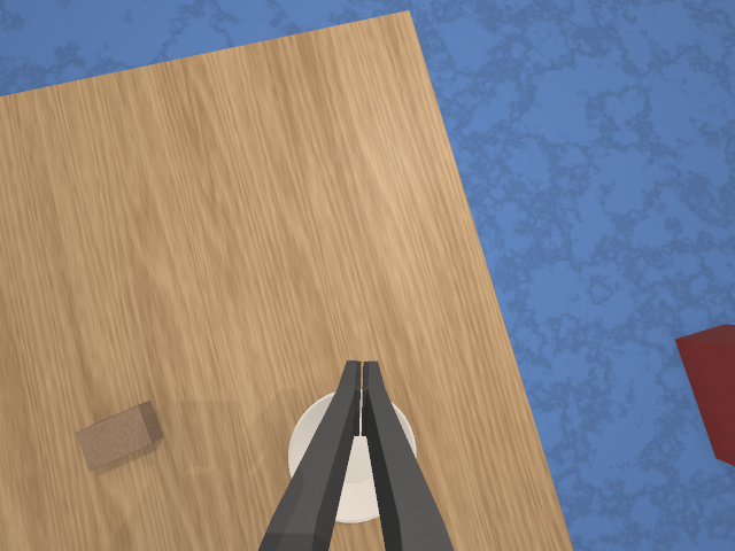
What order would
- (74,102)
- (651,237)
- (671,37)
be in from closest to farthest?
1. (74,102)
2. (651,237)
3. (671,37)

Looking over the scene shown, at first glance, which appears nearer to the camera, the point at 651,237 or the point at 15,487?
the point at 15,487

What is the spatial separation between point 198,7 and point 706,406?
7.940 ft

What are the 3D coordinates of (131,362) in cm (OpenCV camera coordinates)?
(-28.7, 10.5, 38.6)

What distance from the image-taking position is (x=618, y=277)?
3.981 ft

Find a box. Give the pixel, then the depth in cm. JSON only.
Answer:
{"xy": [120, 435], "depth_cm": 35.5}

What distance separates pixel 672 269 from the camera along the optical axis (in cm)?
122.6

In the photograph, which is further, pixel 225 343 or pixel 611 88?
pixel 611 88

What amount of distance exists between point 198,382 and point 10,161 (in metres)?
0.37

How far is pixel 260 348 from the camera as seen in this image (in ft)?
1.29

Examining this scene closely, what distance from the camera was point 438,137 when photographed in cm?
43.1

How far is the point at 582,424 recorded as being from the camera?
115.7 centimetres

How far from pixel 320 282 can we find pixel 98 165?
1.056ft

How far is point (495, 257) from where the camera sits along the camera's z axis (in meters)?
1.20

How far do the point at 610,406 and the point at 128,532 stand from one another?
4.688 ft

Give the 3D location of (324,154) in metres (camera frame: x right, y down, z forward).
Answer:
(-0.057, -0.161, 0.421)

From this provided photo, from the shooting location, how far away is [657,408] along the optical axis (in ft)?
3.85

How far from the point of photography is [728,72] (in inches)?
51.78
